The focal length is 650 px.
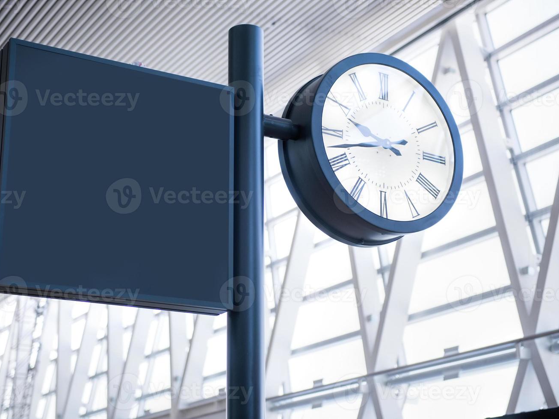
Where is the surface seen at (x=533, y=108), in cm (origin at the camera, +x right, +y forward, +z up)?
(321, 828, 127)

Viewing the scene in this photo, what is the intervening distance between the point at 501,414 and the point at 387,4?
5.41 meters

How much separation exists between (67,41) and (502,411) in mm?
7783

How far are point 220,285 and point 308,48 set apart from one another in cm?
872

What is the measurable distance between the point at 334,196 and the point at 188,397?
11.4m

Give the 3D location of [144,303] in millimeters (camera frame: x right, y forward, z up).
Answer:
(-328, 1577, -228)

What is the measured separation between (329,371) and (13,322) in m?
14.2

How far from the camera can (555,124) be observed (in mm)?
8030

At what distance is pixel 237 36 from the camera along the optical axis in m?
1.87

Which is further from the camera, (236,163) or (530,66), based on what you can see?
(530,66)

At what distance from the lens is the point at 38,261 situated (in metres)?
1.46

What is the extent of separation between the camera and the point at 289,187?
203cm

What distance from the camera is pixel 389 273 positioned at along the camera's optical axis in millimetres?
9448

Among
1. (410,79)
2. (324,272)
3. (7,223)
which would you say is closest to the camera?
(7,223)

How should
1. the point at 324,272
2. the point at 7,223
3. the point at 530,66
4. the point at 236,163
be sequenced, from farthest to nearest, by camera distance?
the point at 324,272
the point at 530,66
the point at 236,163
the point at 7,223

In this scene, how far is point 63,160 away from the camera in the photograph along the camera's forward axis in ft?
5.24

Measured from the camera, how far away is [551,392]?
674 centimetres

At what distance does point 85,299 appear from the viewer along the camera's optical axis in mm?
1511

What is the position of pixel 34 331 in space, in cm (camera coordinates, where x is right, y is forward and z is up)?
(-735, 1942, -366)

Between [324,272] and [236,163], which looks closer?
[236,163]

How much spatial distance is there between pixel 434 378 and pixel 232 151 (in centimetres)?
695

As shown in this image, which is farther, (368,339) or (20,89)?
(368,339)

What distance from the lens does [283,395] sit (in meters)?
9.91
